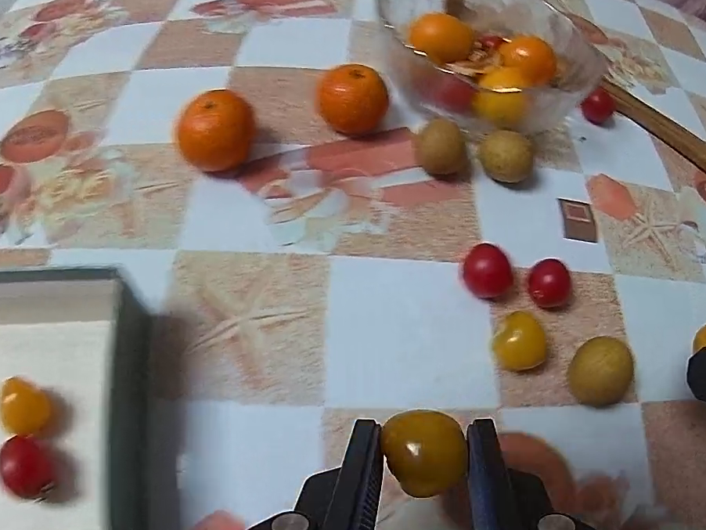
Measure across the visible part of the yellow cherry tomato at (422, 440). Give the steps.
Physical size ≈ 2.2 cm
Edge pixels: (412, 410), (440, 494)
Apparent size = √((440 - 412)² + (494 - 410)²) = 89 px
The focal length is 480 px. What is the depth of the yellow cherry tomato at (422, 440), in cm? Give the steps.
Depth = focal length × physical size / apparent size = 480 × 2.2 / 89 = 11.9 cm
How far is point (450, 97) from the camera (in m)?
0.21
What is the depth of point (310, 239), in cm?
19.9
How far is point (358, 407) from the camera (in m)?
0.17
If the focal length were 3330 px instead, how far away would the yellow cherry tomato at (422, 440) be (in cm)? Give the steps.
Depth = focal length × physical size / apparent size = 3330 × 2.2 / 89 = 82.3 cm
